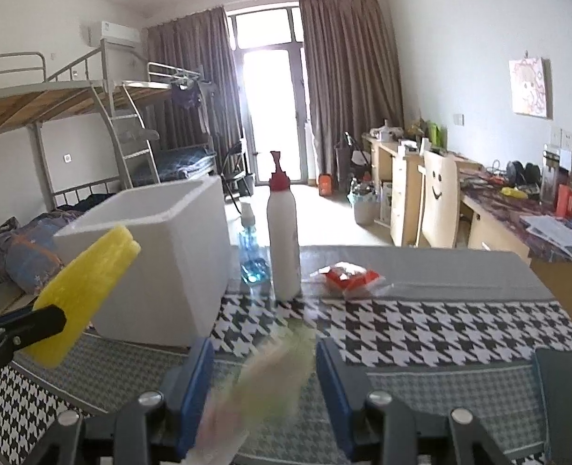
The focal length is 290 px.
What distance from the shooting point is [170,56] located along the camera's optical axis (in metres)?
3.248

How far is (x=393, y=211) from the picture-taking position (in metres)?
2.028

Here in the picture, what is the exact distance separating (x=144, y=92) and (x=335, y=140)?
2299 mm

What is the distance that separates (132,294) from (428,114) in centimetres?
292.4

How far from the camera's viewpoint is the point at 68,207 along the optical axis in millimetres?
1832

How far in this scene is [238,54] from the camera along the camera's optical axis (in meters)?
3.354

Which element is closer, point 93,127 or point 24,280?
point 24,280

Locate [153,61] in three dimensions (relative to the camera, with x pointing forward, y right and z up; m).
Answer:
(3.286, -1.819, 2.555)

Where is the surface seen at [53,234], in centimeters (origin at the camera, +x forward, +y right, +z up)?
(106.8, -113.5, 3.5)

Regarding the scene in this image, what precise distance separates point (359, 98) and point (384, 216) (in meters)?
1.769

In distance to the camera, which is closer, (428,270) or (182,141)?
(428,270)

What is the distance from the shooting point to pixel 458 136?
5.994 feet

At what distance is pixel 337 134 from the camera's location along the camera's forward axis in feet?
11.405

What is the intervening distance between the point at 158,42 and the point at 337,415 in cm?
456.8

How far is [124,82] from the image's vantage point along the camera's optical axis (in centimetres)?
172.5

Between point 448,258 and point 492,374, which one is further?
point 448,258

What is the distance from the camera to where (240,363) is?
279 mm

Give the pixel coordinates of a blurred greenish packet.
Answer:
(263, 381)
